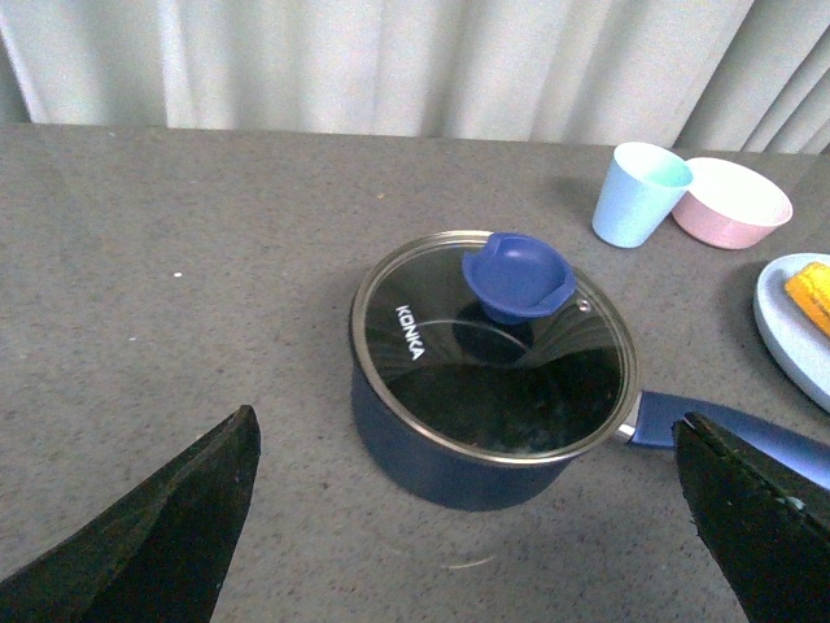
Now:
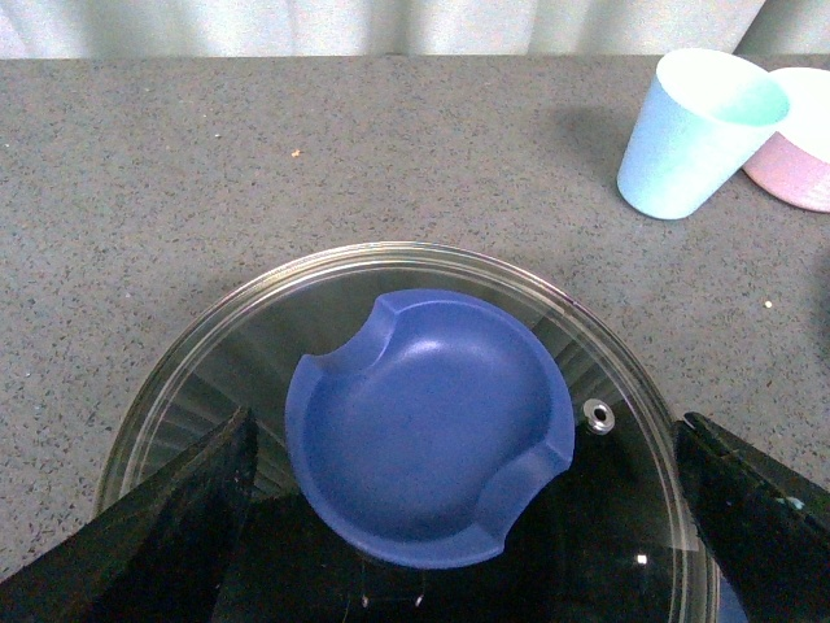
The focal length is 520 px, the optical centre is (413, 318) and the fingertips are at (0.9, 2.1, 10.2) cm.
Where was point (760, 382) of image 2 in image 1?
[683, 342]
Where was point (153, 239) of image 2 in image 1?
[296, 242]
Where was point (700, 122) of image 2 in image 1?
[640, 184]
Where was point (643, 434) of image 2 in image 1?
[607, 326]
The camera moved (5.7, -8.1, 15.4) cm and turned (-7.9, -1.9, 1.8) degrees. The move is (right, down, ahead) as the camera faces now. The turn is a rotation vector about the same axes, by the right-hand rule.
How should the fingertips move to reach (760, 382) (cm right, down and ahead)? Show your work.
Match in image 1: (683, 342)
Lens distortion: small
With the camera's turn undone = (683, 342) rotated by (7.9, 1.9, -1.8) degrees = (706, 261)
Parallax in y = 261 - 382 = -121 px
Pixels from centre = 261 - 318 = -57 px
Depth = (focal length * move down - pixels from centre * move ahead) / parallax = (520 * (-8.1) - (-57) * 15.4) / (-121) = (-4212 - (-877.8)) / (-121) = -3334.2 / (-121) = 27.6 cm
Right of the camera: about 18.7 cm
Down from the camera: about 3.4 cm
Offset = (right, down, depth) - fingertips = (18.7, 3.4, 27.6) - (0.9, 2.1, 10.2) = (17.8, 1.3, 17.4) cm
Would closing now pinch that exact spot? no
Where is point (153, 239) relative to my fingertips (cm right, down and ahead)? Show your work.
Match in image 1: (296, 242)
Lens distortion: small
With the camera's turn undone = (296, 242) rotated by (7.9, 1.9, -1.8) degrees = (307, 171)
Parallax in x = 307 - 153 = 154 px
Pixels from centre = 307 - 413 = -106 px
Depth = (focal length * move right - pixels from centre * move ahead) / parallax = (520 * 5.7 - (-106) * 15.4) / 154 = (2964 - (-1632.4)) / 154 = 4596.4 / 154 = 29.8 cm
Right of the camera: about -15.1 cm
Down from the camera: about -4.6 cm
Offset = (right, down, depth) - fingertips = (-15.1, -4.6, 29.8) - (0.9, 2.1, 10.2) = (-16.0, -6.7, 19.6) cm
Would closing now pinch that exact spot? no
